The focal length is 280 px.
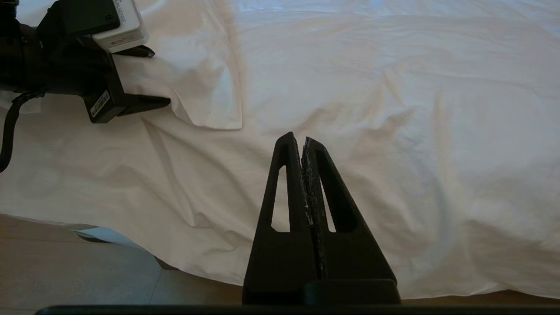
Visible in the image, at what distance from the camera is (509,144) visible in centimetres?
33.9

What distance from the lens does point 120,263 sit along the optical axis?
0.824m

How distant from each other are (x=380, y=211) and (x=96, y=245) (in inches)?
35.15

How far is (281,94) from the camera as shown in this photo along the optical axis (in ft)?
1.254

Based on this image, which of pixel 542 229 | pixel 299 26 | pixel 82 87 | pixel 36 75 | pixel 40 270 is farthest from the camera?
pixel 40 270

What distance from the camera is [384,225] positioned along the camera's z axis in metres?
0.372

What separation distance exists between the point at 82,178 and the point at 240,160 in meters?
0.184

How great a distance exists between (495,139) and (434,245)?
5.93 inches

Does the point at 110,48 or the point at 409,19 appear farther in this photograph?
the point at 409,19

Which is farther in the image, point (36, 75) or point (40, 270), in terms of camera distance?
point (40, 270)

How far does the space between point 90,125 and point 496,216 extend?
0.488m

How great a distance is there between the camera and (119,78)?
29.3 cm

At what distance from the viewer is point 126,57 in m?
0.328

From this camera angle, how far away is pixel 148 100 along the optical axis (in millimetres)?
314

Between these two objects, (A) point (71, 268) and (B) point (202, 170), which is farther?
(A) point (71, 268)

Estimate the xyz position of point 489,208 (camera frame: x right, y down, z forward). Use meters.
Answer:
(0.248, 0.059, 0.330)

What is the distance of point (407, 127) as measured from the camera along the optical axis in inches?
14.14

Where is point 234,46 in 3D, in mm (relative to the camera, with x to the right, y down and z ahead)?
(-77, -189, 477)

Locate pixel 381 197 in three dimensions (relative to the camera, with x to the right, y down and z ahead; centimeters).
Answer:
(13.1, 5.1, 36.4)

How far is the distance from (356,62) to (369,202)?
214 millimetres

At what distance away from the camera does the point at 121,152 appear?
33.6 cm

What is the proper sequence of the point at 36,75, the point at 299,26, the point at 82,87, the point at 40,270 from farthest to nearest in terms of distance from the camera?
the point at 40,270 > the point at 299,26 > the point at 82,87 > the point at 36,75

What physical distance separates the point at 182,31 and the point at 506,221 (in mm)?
478
